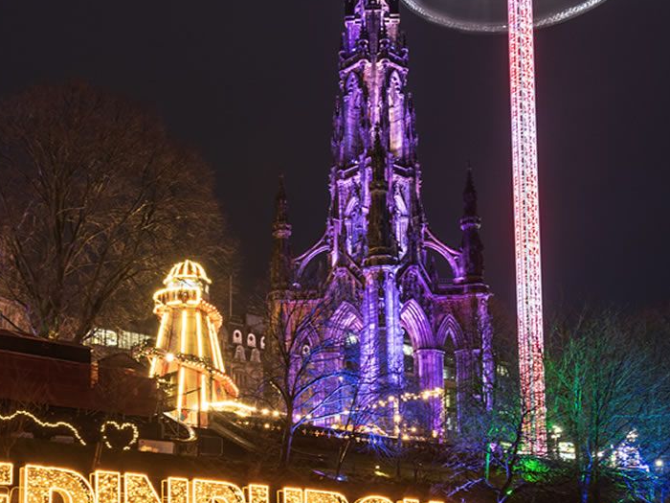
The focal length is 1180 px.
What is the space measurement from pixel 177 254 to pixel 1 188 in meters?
9.16

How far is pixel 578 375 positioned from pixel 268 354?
922 inches

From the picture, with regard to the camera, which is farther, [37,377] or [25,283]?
[25,283]

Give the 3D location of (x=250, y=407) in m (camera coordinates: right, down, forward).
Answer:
(-4.55, 8.35, 63.17)

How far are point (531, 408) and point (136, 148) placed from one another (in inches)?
924

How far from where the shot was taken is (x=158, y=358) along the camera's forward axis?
170 ft

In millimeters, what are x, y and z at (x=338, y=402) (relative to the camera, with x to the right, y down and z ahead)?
(204, 10217, 80066)

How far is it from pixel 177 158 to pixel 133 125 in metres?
2.73

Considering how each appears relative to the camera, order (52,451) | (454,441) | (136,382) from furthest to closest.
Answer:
(454,441)
(136,382)
(52,451)

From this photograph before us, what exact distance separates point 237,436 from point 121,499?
77.8 ft

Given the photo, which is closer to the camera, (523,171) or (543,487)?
(543,487)

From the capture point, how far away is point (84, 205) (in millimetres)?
55740

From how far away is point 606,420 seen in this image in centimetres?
5990

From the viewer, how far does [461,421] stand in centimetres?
6962

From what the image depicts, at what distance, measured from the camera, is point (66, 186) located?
55796mm

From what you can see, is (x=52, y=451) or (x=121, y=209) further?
(x=121, y=209)

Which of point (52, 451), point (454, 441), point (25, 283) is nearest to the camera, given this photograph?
point (52, 451)

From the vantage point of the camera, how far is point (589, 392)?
60.9 metres

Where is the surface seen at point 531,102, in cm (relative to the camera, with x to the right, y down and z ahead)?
(1290, -976, 7812)

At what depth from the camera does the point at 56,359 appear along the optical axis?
43260 millimetres

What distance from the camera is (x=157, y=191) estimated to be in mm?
57372

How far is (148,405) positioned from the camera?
4582 centimetres

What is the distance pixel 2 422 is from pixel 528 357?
36.6 metres
